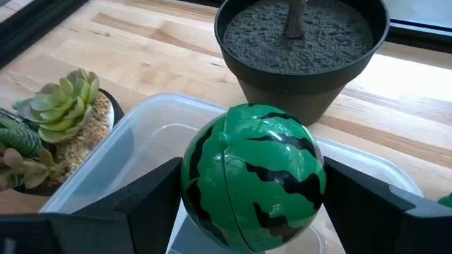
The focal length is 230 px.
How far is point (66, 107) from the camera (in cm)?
18.2
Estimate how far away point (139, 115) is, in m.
0.155
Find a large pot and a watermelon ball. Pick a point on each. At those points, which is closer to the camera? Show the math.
Large pot: pixel (301, 94), depth ≈ 15.4 cm
Watermelon ball: pixel (253, 177), depth ≈ 7.5 cm
Depths: 7.5 < 15.4
Answer: watermelon ball
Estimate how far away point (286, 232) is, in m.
0.078
